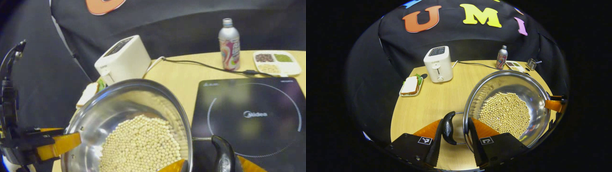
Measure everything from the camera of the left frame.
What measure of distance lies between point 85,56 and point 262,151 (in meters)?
1.05

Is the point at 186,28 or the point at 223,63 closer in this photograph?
the point at 223,63

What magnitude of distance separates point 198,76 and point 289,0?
570mm

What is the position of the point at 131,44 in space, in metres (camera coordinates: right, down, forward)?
(-0.092, -0.173, 0.545)

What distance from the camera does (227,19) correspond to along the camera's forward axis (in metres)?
0.36

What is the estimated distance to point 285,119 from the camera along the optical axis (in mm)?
196

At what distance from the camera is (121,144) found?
24.1 cm

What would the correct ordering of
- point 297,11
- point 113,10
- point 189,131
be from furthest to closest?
point 113,10, point 297,11, point 189,131

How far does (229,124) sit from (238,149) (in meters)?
0.07

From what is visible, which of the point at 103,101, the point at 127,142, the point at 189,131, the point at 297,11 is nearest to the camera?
the point at 189,131

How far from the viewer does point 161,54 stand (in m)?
0.78

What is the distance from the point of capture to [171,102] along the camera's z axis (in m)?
0.19

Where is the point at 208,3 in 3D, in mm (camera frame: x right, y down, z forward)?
(193, -413, 520)

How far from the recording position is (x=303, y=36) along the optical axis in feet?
1.27

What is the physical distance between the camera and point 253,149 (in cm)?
19.0

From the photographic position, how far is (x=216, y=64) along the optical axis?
0.51 meters

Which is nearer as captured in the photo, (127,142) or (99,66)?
(127,142)

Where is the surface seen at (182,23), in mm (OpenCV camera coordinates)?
(109, -330, 624)

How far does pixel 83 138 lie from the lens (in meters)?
0.26

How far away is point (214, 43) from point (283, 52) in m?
0.32

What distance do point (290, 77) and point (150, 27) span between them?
0.64 metres

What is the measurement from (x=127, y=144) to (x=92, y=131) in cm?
9.1

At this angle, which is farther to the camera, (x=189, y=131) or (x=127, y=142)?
(x=127, y=142)
